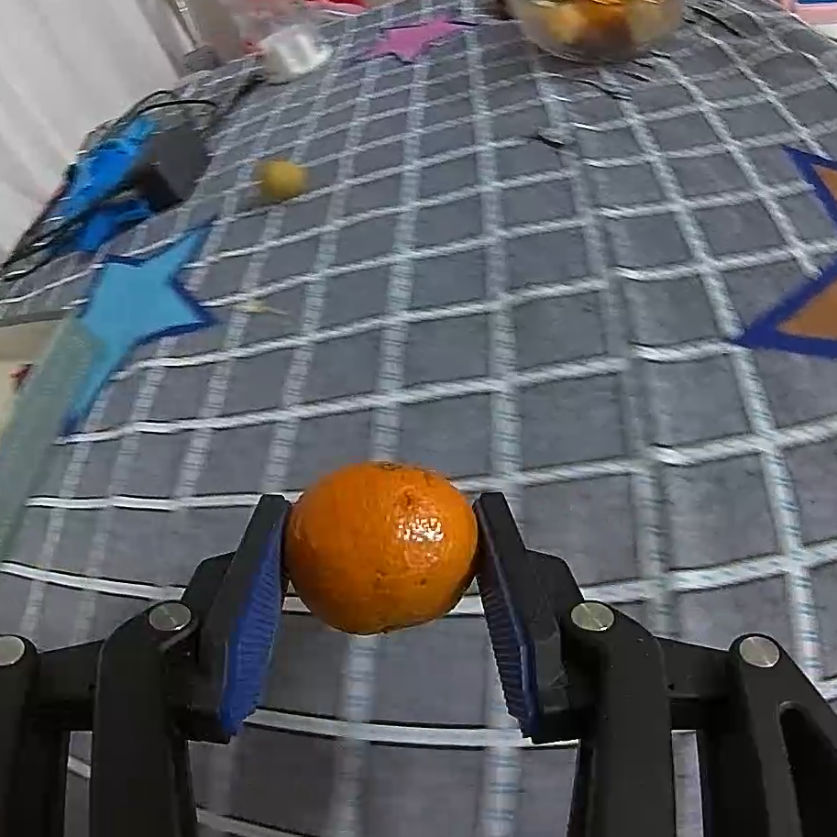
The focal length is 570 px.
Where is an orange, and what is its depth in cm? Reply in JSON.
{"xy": [379, 541], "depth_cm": 9.6}
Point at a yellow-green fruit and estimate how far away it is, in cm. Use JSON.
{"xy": [282, 181], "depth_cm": 31.7}
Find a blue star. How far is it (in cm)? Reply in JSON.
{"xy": [139, 302], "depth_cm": 32.2}
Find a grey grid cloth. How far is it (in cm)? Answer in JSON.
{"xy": [486, 305], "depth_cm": 21.8}
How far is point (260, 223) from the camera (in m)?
0.324
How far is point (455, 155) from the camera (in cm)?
29.3
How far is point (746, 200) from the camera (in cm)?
19.9
